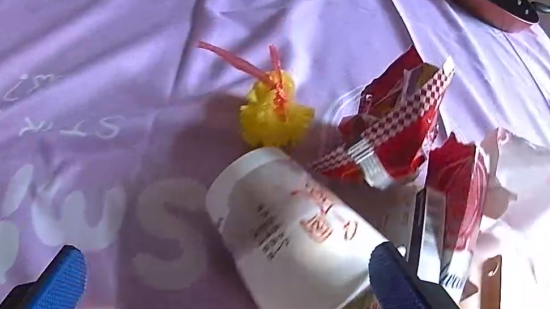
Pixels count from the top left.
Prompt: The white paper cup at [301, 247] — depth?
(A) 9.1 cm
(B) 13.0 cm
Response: B

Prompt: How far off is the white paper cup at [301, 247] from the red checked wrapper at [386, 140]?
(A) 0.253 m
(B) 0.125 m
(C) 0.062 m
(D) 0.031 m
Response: C

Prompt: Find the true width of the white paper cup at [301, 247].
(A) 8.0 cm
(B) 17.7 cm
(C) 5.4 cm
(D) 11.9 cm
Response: C

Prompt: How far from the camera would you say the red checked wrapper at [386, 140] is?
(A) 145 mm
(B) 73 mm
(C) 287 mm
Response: A

